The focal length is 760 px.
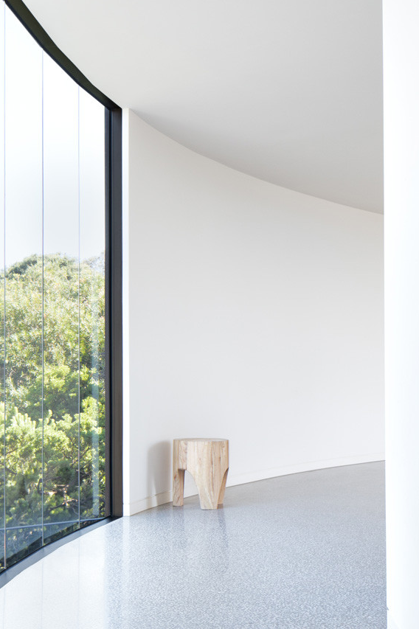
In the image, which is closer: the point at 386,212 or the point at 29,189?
the point at 386,212

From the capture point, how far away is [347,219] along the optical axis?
8822mm

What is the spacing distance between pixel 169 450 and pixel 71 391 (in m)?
1.71

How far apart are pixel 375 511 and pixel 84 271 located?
269cm

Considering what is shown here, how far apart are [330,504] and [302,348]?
2465 mm

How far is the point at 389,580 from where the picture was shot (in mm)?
2580

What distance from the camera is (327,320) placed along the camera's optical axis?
330 inches

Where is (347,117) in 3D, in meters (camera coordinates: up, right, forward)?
(1.37, 0.97, 5.75)

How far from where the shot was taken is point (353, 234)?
29.0 feet

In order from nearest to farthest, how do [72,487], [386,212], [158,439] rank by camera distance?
1. [386,212]
2. [72,487]
3. [158,439]

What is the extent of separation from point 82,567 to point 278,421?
164 inches

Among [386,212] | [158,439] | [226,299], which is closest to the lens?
[386,212]

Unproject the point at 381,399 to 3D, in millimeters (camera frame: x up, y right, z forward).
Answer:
(-992, 1966, 8777)

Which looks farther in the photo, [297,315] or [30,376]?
[297,315]

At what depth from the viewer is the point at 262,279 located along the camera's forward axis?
750 cm

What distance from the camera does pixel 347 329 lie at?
860cm

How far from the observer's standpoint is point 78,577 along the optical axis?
3453mm

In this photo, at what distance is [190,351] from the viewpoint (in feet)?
20.8

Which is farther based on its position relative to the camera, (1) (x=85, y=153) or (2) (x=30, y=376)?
(1) (x=85, y=153)

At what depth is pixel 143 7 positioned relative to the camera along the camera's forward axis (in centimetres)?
406

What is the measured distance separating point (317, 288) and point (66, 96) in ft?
13.6

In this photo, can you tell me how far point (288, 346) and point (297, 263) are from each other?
87cm

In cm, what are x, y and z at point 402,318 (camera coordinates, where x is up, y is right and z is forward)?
(-2, 61, 250)
